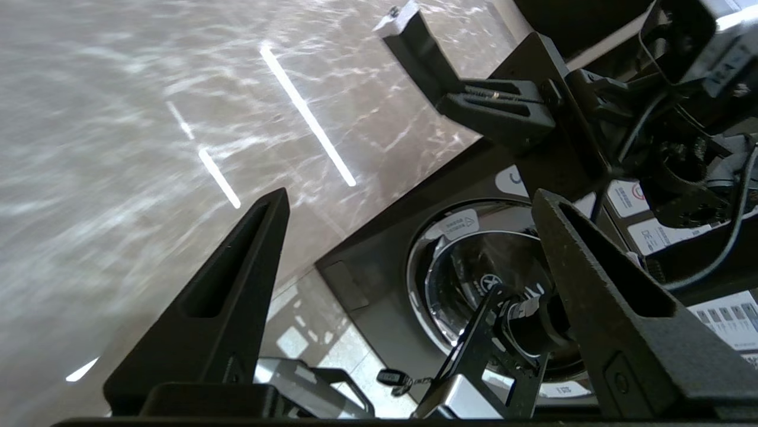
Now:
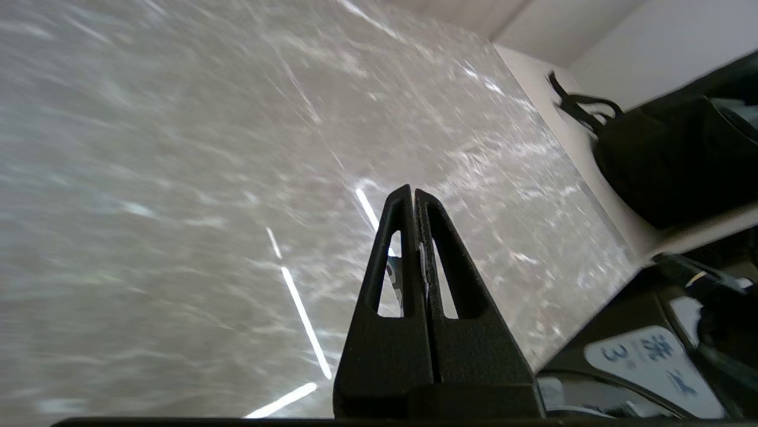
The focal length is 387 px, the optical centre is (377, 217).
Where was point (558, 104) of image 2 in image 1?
out of view
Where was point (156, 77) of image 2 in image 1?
out of view
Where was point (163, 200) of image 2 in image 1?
out of view
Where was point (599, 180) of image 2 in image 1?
[507, 3]
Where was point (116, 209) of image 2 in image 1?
out of view
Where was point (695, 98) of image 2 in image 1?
out of view
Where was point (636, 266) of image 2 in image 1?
hidden
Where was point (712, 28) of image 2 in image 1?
out of view
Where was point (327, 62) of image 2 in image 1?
out of view
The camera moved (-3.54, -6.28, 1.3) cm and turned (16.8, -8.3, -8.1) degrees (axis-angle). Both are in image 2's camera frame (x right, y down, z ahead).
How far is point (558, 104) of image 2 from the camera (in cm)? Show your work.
Same point in image 1: out of view, so can't triangulate
Depth ≈ 78.7 cm
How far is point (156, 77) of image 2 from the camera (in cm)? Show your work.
Same point in image 1: out of view, so can't triangulate
Depth ≈ 26.5 cm
